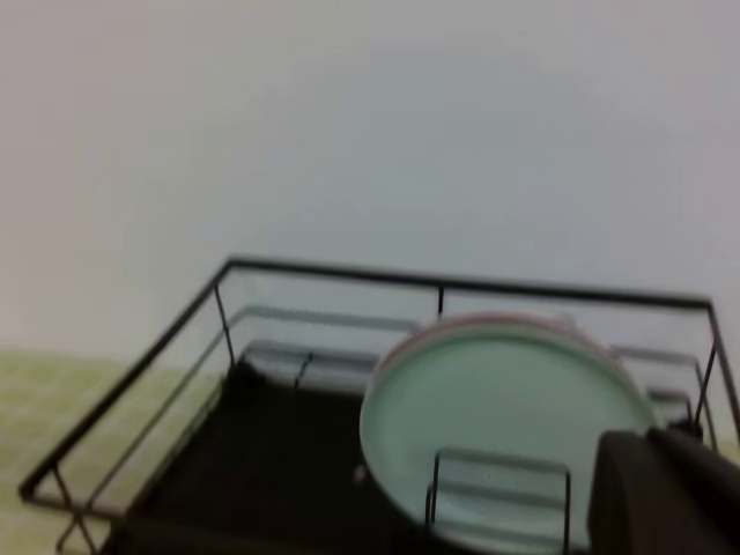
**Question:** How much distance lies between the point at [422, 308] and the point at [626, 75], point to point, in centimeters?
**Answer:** 24.4 cm

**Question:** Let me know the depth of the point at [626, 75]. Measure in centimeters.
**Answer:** 47.3 cm

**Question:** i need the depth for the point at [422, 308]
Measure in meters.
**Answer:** 0.614 m

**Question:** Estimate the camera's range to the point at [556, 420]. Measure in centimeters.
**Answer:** 46.0 cm

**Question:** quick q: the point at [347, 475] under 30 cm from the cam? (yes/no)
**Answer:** no

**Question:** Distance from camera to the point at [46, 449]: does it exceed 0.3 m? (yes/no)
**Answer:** yes

